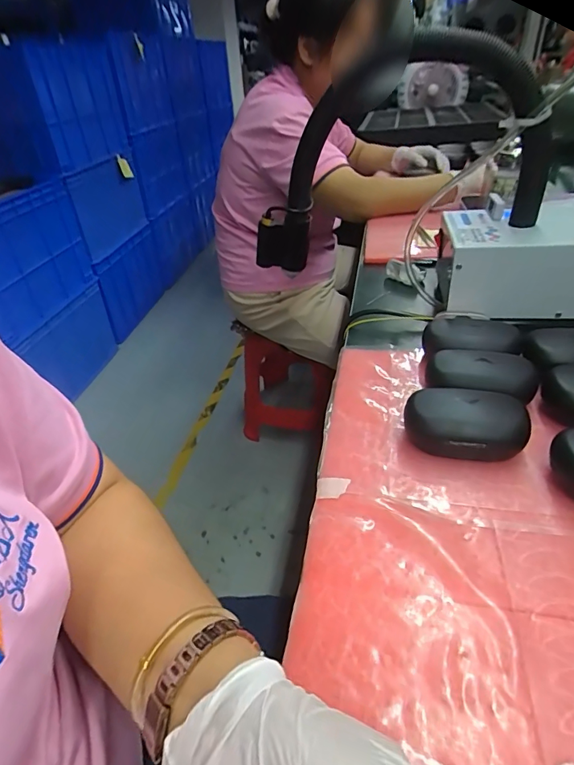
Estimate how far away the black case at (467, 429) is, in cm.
33.4
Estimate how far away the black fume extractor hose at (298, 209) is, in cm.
51.1
